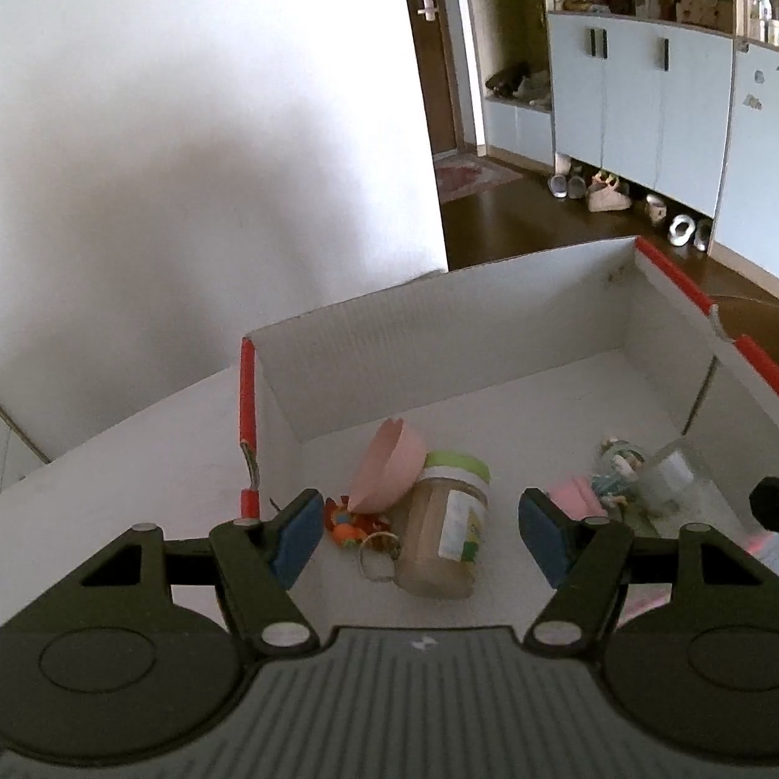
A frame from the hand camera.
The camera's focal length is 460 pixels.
the jar at (449, 501) physical width: 4.0 centimeters
